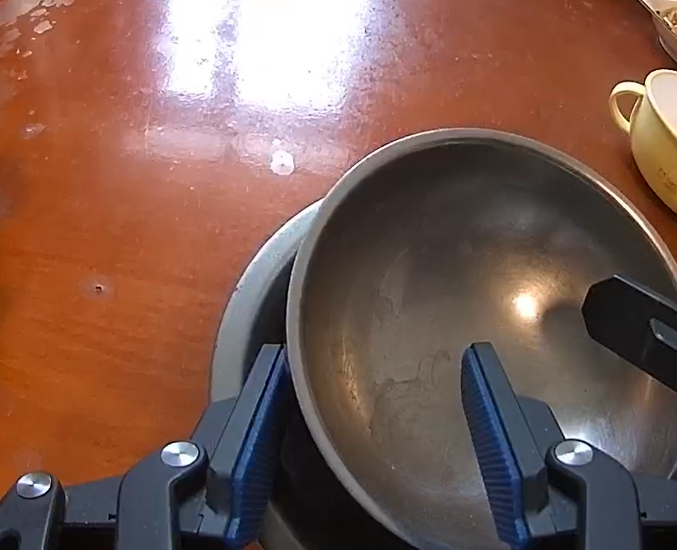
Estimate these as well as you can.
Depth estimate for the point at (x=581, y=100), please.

284 mm

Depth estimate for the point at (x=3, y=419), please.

137 mm

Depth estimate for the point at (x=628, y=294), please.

110 mm

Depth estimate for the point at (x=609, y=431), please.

124 mm

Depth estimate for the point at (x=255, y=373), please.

105 mm

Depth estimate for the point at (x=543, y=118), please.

265 mm

